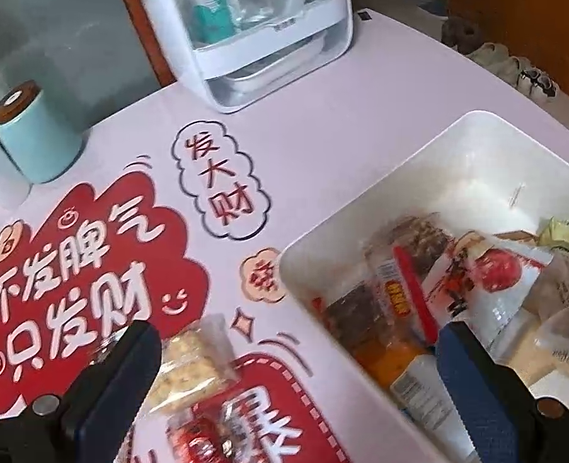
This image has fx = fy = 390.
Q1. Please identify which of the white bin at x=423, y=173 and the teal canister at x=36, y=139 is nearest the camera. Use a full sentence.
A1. In the comparison between the white bin at x=423, y=173 and the teal canister at x=36, y=139, the closer to the camera is the white bin.

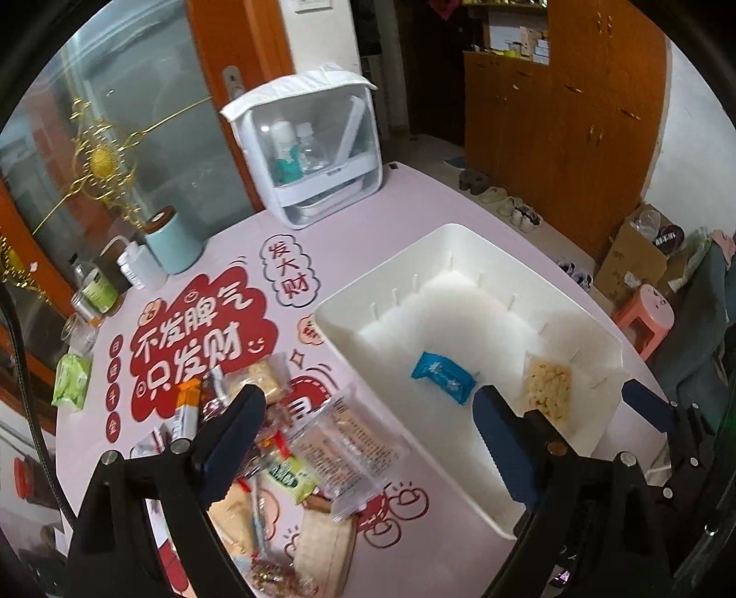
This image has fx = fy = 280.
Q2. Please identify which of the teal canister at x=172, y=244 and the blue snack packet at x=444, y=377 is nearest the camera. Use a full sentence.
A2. In the comparison between the teal canister at x=172, y=244 and the blue snack packet at x=444, y=377, the closer to the camera is the blue snack packet.

